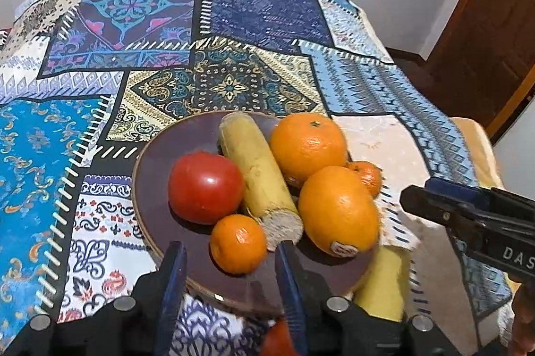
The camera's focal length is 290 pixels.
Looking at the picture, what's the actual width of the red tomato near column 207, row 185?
0.046 meters

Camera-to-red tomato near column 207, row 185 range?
0.169 meters

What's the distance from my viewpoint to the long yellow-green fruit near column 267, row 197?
0.182 meters

